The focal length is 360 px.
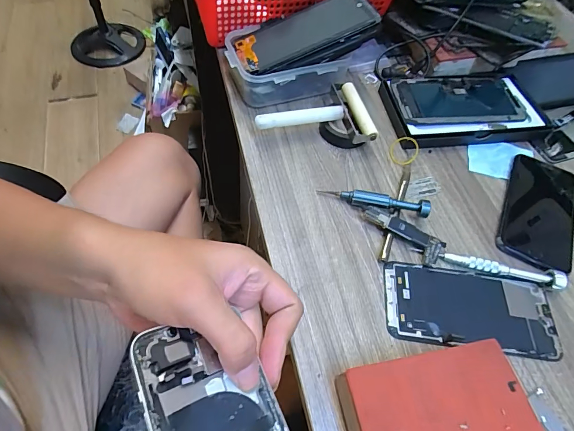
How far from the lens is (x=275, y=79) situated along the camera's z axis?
38.7 cm

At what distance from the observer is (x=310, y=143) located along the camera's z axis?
0.40m

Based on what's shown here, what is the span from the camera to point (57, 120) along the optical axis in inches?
54.55

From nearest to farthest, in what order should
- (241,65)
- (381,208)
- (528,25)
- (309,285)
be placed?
(309,285) → (381,208) → (241,65) → (528,25)

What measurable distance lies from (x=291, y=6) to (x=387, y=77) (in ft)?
0.49

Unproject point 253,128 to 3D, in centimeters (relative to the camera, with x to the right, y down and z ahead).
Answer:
(-3.9, -10.0, 40.5)

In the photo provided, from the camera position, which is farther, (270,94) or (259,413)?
(270,94)

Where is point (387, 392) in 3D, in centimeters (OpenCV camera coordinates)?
(6.6, 11.7, 24.7)

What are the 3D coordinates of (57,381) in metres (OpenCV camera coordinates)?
(-0.245, 0.176, 0.379)

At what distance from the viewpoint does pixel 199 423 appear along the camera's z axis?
20.3 centimetres

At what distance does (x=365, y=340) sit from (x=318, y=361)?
0.141 ft

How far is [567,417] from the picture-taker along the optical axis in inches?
11.25

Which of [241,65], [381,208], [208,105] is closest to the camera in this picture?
[381,208]

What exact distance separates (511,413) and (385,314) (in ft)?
0.33

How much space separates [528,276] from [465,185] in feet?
0.35

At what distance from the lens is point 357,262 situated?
0.34m

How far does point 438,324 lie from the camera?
31.2 cm

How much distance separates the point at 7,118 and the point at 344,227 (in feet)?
5.11

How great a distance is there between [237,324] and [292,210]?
0.17 metres

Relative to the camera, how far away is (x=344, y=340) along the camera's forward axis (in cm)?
29.9

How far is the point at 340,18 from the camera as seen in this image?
390 millimetres

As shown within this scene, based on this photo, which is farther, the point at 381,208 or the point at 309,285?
the point at 381,208

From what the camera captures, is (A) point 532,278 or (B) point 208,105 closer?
(A) point 532,278
